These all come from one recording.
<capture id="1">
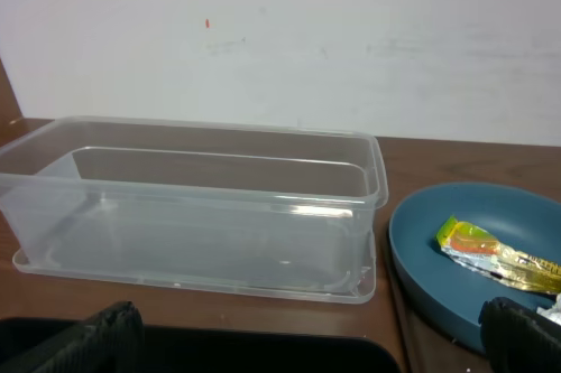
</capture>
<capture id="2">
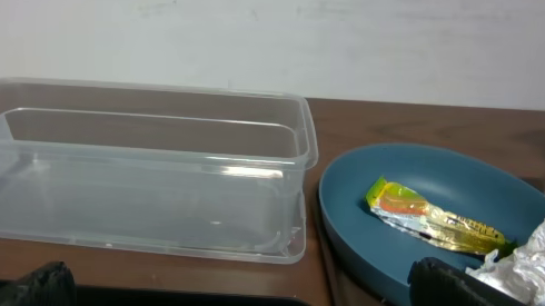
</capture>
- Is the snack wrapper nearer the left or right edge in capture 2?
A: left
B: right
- B: right
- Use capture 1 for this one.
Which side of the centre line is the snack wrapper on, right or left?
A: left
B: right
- B: right
